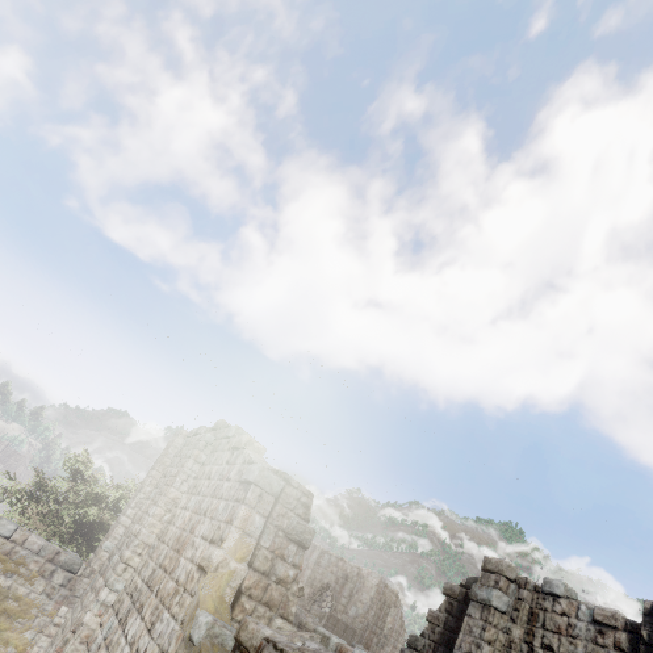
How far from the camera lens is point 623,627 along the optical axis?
32.7 ft

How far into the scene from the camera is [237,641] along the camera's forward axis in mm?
4885

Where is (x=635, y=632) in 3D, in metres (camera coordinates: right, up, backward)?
(7.46, -7.54, -9.75)

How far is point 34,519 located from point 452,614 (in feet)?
61.2

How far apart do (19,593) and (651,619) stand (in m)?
18.8

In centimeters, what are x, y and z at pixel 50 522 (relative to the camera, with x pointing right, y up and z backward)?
(-1357, -985, -1945)

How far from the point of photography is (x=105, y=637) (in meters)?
9.32

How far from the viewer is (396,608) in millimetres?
28510

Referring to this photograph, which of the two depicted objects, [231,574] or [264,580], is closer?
[231,574]

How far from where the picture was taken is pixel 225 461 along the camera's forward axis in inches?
446

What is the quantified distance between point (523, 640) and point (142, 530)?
11.3 metres

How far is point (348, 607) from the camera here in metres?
25.1

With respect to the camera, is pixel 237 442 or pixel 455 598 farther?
pixel 455 598

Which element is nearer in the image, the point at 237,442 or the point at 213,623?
the point at 213,623

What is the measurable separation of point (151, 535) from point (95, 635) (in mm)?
2596

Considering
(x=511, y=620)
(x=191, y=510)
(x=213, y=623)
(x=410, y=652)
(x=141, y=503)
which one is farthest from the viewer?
(x=141, y=503)

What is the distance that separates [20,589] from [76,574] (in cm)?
170

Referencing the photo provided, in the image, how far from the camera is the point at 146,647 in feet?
24.4

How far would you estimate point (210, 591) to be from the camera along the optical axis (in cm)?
726

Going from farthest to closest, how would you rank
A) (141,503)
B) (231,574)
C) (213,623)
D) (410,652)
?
(141,503) → (410,652) → (231,574) → (213,623)

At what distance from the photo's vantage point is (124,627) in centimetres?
890

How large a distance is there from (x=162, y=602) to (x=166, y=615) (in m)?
0.63

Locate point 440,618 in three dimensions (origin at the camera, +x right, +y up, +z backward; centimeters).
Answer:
(386, -1005, -1350)
